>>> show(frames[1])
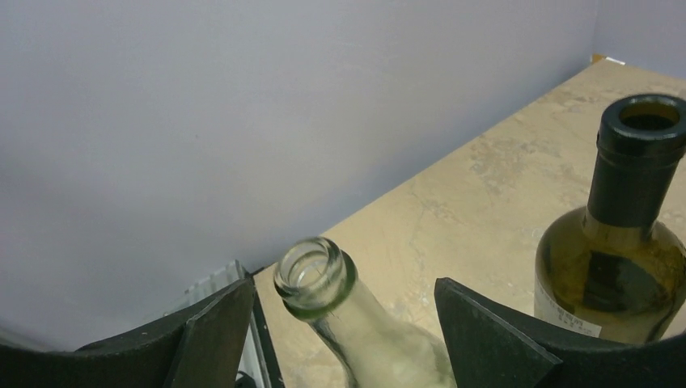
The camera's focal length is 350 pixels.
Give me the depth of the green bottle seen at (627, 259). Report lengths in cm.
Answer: 17.5 centimetres.
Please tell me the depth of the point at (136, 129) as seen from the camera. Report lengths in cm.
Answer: 41.7 centimetres.
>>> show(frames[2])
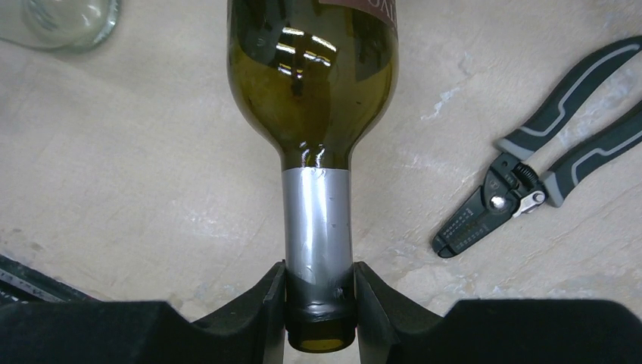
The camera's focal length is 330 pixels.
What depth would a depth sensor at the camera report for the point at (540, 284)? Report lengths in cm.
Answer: 21.5 centimetres.
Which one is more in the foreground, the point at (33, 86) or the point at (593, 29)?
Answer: The point at (593, 29).
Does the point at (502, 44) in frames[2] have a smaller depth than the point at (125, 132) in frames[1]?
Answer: Yes.
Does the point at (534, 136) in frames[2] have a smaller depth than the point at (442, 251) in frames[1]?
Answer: Yes.
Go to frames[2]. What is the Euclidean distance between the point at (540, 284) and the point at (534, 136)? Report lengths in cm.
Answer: 9.8 centimetres.
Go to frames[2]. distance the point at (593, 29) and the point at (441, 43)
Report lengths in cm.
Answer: 9.0 centimetres.
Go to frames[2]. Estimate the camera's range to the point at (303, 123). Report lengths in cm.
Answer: 12.2 centimetres.
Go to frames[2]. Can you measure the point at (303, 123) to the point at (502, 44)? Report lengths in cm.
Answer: 15.8 centimetres.
